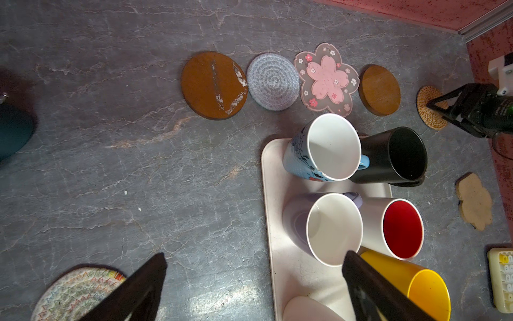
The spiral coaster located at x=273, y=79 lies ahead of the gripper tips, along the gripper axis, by 12 inches.
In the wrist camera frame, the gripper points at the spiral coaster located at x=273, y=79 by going up.
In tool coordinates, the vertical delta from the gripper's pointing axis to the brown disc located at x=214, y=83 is 2 inches up.
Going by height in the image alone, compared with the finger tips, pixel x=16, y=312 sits lower.
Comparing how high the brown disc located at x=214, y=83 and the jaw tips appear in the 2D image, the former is higher.
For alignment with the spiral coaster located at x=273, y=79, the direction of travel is right.
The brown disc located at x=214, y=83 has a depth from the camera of 12 inches.
